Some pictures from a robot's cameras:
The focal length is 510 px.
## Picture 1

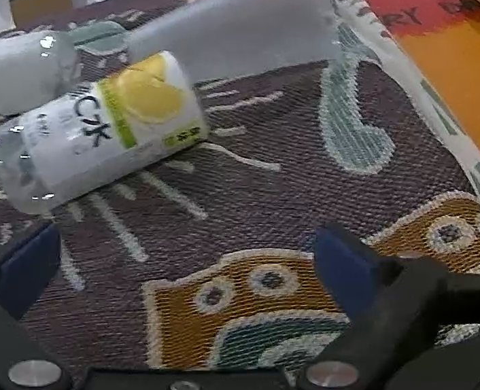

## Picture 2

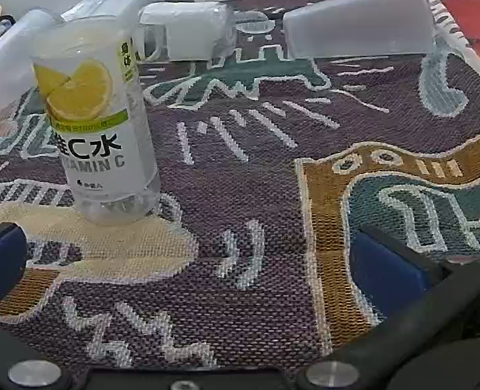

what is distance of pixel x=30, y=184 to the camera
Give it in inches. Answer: 14.7 in
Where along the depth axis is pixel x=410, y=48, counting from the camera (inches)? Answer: 17.8 in
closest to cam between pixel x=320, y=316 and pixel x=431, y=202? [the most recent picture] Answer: pixel x=320, y=316
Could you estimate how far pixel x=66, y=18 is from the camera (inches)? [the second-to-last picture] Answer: 22.5 in
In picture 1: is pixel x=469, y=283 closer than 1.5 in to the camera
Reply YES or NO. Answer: NO
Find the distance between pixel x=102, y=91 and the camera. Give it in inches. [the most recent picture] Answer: 10.5 in
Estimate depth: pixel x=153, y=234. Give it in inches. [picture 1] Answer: 10.9 in
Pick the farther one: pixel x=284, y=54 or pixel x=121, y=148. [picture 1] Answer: pixel x=284, y=54
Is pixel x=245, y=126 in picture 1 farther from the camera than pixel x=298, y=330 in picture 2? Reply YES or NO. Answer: YES
